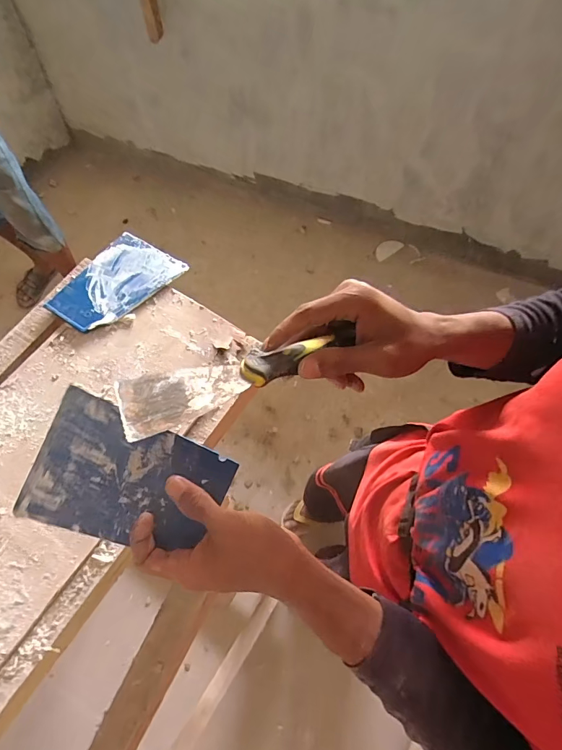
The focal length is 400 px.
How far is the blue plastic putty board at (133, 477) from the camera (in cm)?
30.9
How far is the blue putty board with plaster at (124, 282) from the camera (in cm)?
50.1
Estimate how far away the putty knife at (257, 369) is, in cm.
29.7
